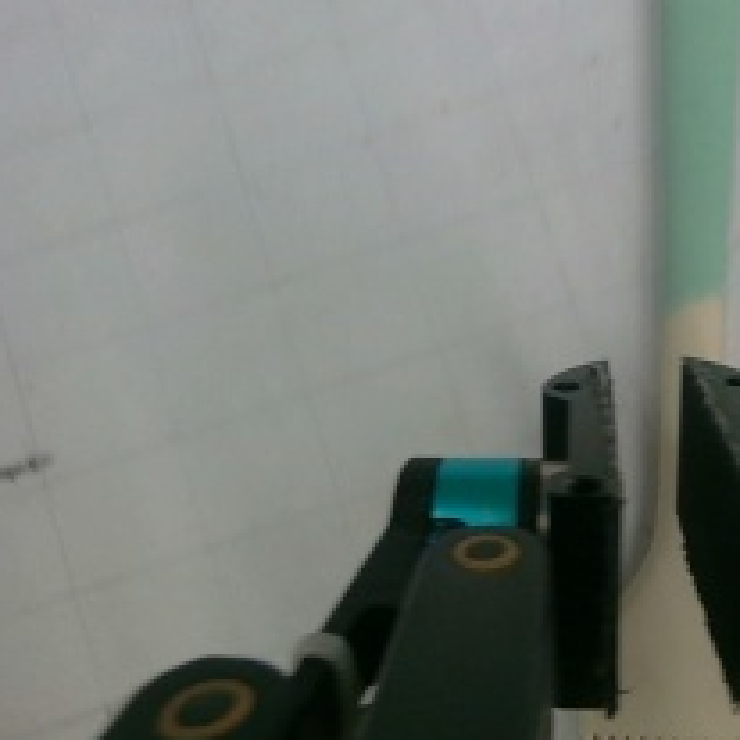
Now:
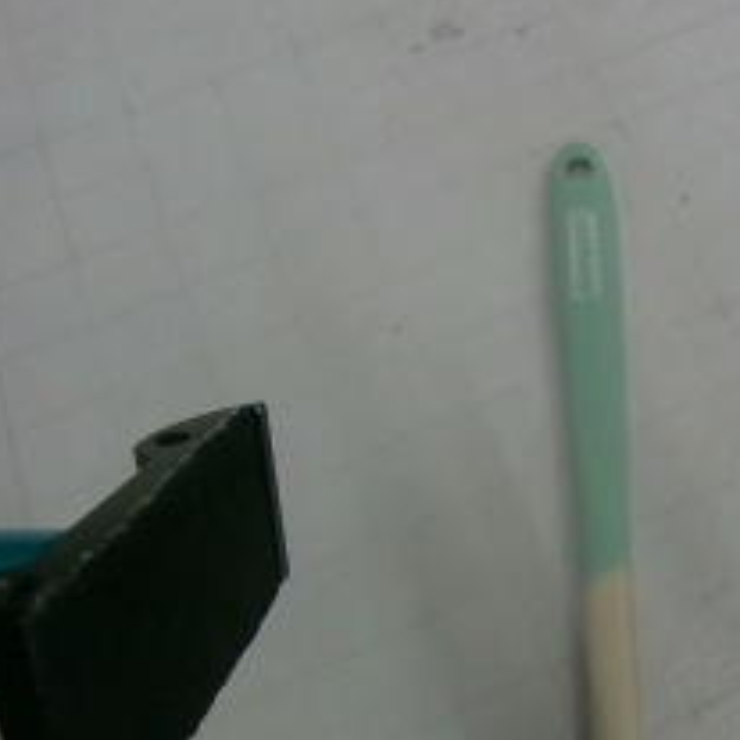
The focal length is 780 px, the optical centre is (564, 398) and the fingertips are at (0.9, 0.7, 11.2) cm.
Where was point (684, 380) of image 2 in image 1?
out of view
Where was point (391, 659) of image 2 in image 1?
[415, 385]
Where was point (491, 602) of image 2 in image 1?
[544, 327]
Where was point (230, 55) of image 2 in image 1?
out of view
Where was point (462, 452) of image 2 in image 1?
[519, 136]
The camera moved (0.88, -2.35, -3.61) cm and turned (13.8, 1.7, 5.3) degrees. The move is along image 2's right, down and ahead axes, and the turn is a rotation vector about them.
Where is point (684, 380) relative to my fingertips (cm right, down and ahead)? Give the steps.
In image 1: out of view, so can't triangulate
Depth by eye ≈ 18.2 cm
Right of the camera = (x − centre x) × depth ÷ focal length = (684 − 564) × 18.2 ÷ 780 = 2.8 cm
Down from the camera = (y − centre y) × depth ÷ focal length = (380 − 398) × 18.2 ÷ 780 = -0.4 cm
From the fingertips = (right, down, depth) − fingertips = (2.8, -0.4, 18.2) − (0.9, 0.7, 11.2) = (1.9, -1.1, 7.0) cm
Would closing now pinch that exact spot? no
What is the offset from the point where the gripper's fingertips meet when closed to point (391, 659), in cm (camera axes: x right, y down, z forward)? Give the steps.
In image 1: (415, 385)
Lens distortion: small
Corrected for the turn = (415, 385) rotated by (-13.8, -1.7, -5.3) degrees = (395, 592)
Parallax in y = 592 − 659 = -67 px
Pixels from centre = 592 − 398 = 194 px
Depth = (focal length × move down − pixels from centre × move ahead) ÷ parallax = (780 × (-2.35) − 194 × (-3.61)) ÷ (-67) = (-1833 − (-700.34)) ÷ (-67) = -1132.66 ÷ (-67) = 16.9 cm
Right of the camera = (x − centre x) × depth ÷ focal length = (391 − 564) × 16.9 ÷ 780 = -3.7 cm
Down from the camera = (y − centre y) × depth ÷ focal length = (659 − 398) × 16.9 ÷ 780 = 5.7 cm
From the fingertips = (right, down, depth) − fingertips = (-3.7, 5.7, 16.9) − (0.9, 0.7, 11.2) = (-4.6, 5.0, 5.7) cm
Would closing now pinch that exact spot? no
